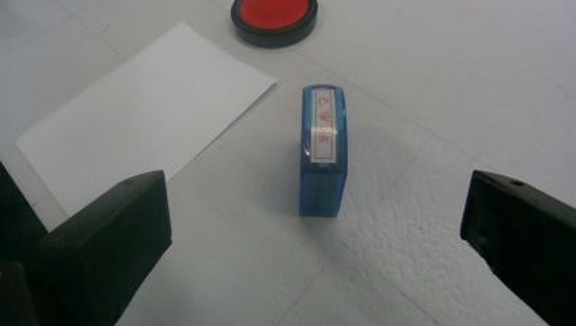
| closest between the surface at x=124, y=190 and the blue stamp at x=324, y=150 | surface at x=124, y=190 |
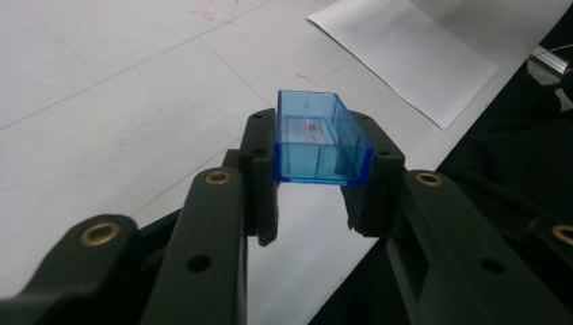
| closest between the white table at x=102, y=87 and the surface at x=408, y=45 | white table at x=102, y=87 |
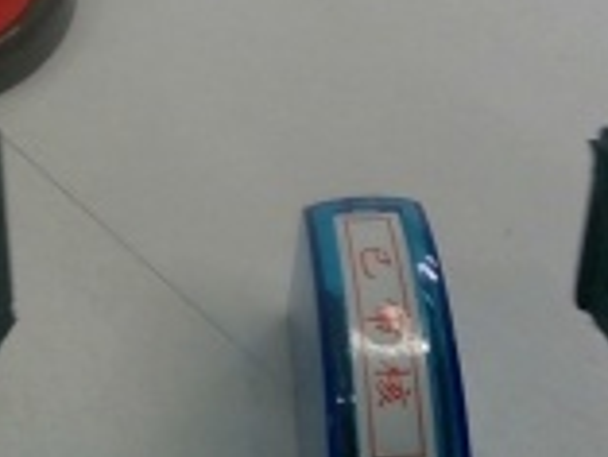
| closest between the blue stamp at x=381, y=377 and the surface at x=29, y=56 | blue stamp at x=381, y=377 |
